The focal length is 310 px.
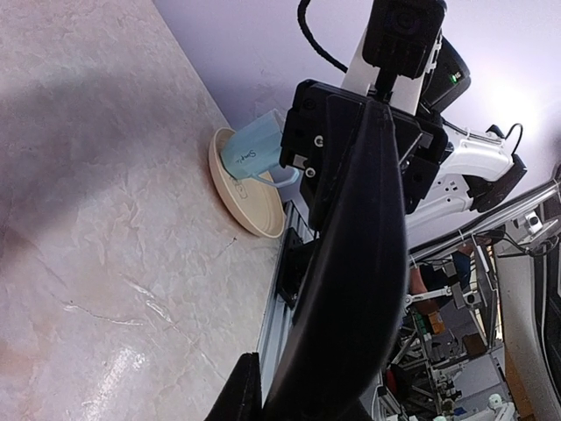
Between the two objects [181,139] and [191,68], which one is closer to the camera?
[181,139]

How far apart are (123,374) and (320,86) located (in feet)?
0.783

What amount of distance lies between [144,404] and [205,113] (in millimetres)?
464

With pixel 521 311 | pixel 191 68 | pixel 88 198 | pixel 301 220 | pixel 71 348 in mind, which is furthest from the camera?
pixel 521 311

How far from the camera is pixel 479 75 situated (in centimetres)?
54.7

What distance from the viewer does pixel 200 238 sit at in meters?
0.354

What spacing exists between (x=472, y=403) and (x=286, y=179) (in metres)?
3.663

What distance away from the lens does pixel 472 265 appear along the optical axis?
73.1cm

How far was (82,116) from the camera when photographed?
249 millimetres

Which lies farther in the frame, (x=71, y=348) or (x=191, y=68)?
(x=191, y=68)

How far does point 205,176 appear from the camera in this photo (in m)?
0.426

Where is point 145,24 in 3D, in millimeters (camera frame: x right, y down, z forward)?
(-237, -322, 434)

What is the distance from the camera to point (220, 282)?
0.352m

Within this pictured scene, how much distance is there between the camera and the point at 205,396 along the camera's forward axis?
0.242 meters

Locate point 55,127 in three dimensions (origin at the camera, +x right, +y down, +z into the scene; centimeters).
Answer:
(-19.7, -7.3, 21.3)

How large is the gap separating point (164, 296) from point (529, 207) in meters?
0.880

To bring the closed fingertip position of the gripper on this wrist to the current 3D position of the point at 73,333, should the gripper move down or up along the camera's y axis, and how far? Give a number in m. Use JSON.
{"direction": "down", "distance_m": 0.031}

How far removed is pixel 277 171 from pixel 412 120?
1.764ft

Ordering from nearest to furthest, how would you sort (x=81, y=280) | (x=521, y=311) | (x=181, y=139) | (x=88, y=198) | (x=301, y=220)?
(x=81, y=280) < (x=88, y=198) < (x=181, y=139) < (x=301, y=220) < (x=521, y=311)

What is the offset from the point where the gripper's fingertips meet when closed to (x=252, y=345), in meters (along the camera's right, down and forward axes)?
(-0.037, 0.109, 0.252)

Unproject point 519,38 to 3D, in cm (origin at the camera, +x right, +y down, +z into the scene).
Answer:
(54.5, -39.6, 48.2)

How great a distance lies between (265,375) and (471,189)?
432 millimetres

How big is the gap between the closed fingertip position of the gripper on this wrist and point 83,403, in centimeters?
15.6

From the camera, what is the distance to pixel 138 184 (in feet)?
0.963

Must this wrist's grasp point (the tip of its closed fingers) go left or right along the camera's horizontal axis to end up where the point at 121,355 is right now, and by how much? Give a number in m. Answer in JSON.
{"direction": "left", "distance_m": 0.120}

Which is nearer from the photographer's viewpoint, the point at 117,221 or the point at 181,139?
the point at 117,221

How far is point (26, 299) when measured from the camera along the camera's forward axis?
0.143 meters
